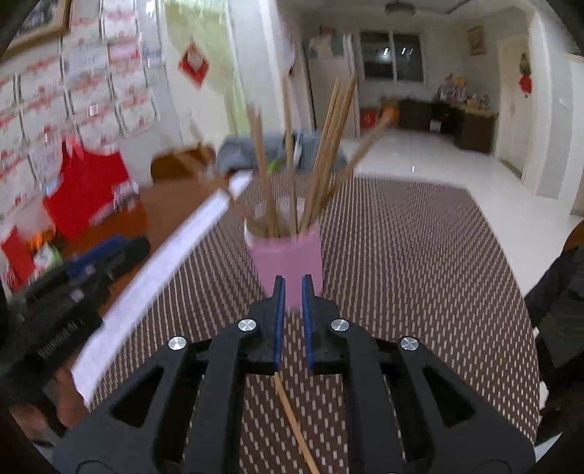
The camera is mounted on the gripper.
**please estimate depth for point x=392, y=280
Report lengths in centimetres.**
Around 29.5 centimetres.

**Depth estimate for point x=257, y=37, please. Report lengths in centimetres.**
Point x=257, y=37 sits about 155.0 centimetres away.

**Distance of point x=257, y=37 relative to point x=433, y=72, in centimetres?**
I get 328.9 centimetres.

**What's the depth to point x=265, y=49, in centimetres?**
It's about 162.7 centimetres away.

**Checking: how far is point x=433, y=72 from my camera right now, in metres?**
2.760 metres or so.

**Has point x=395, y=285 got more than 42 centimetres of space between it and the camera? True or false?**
false

